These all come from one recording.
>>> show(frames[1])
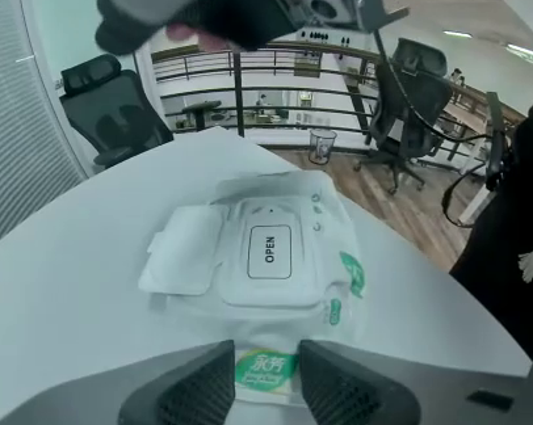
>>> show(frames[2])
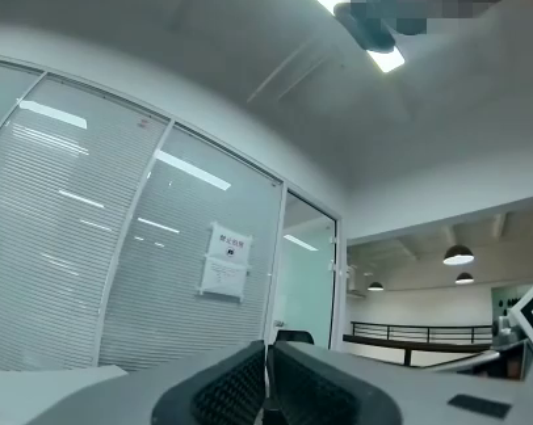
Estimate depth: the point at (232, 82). It's roughly 2.062 metres from the lens.
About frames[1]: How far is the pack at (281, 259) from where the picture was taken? Its depth is about 0.129 metres.
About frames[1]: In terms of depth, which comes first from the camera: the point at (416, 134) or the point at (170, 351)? The point at (170, 351) is nearer the lens.
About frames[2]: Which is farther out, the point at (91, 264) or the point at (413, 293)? The point at (413, 293) is further away.
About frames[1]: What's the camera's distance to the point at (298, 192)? I'd say 0.182 metres.
